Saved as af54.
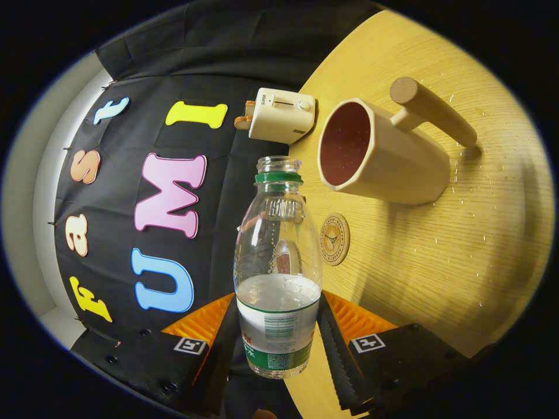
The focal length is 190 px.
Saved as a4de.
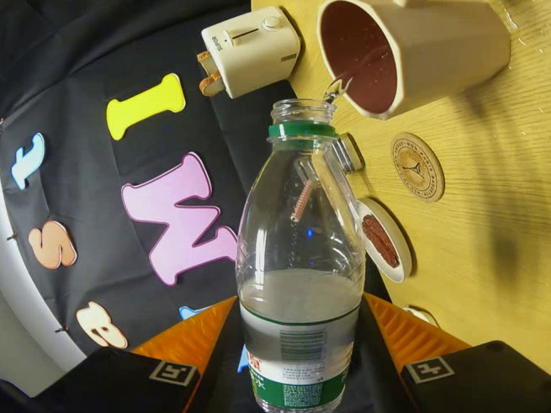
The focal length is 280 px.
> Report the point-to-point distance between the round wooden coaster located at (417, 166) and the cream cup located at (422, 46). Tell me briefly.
About 249 millimeters.
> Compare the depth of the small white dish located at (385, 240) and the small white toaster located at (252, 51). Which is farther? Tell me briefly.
The more distant is the small white dish.
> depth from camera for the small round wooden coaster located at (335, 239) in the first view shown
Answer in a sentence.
The small round wooden coaster located at (335, 239) in the first view shown sits about 321 millimeters away.
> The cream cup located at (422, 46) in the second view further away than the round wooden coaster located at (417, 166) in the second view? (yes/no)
No
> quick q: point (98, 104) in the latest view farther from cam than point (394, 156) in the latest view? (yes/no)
Yes
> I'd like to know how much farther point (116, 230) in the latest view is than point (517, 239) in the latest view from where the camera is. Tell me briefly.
Roughly 604 millimeters farther from the camera.
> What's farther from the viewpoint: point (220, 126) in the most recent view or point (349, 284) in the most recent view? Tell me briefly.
Looks like point (220, 126) in the most recent view.
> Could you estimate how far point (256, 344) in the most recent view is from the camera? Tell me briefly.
Close to 117 millimeters.
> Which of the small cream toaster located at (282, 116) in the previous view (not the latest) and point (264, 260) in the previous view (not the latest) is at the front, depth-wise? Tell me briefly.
Point (264, 260) in the previous view (not the latest) is closest.
